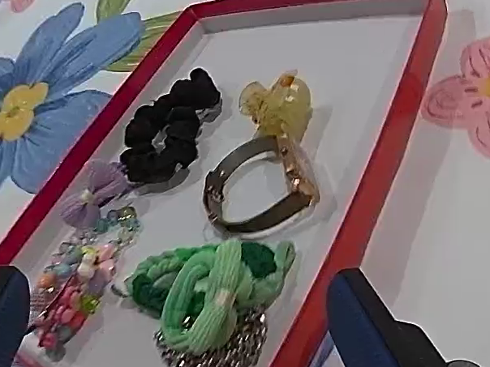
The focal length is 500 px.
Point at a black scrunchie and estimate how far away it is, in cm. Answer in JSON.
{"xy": [161, 135], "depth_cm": 32.2}
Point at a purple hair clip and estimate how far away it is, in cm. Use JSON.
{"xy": [106, 183], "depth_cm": 30.0}
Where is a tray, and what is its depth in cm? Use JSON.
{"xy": [363, 40], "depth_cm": 29.0}
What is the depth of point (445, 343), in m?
0.151
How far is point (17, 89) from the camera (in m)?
0.494
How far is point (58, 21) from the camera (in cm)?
53.3
